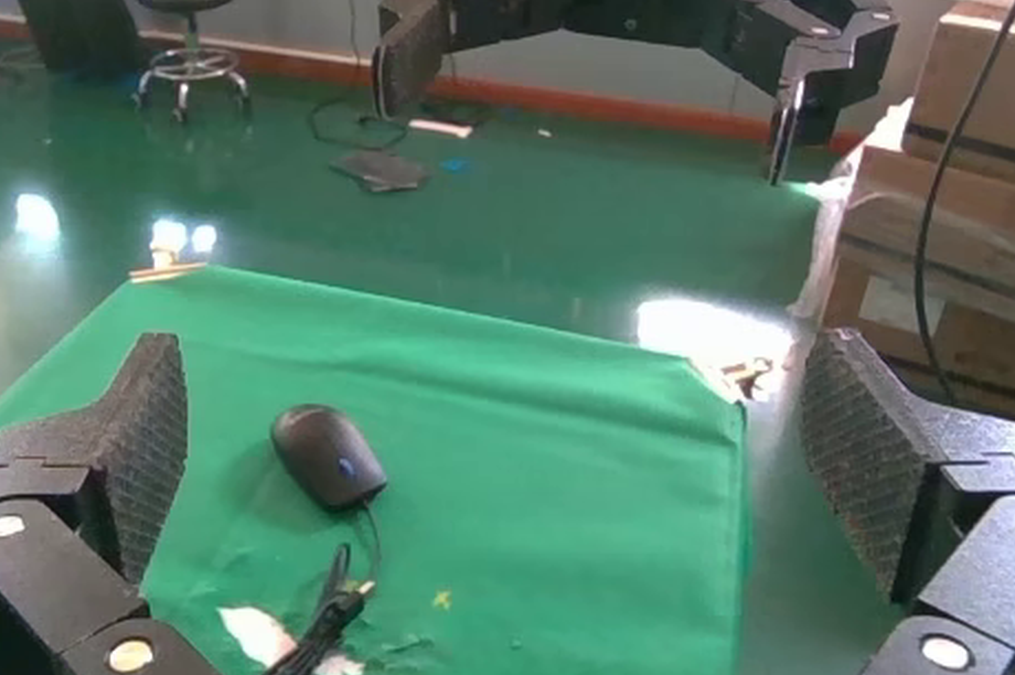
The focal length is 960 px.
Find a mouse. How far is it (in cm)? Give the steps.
Position in the image: (327, 453)
Edge pixels: (289, 409), (368, 504)
Size in the image = √((368 − 289)² + (504 − 409)²) = 124 px
Physical size ≈ 9.4 cm
Distance = focal length × physical size / size in the image = 960 × 9.4 / 124 = 72.8 cm
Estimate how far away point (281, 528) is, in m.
0.674
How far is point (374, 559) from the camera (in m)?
0.651
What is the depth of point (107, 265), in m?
2.352
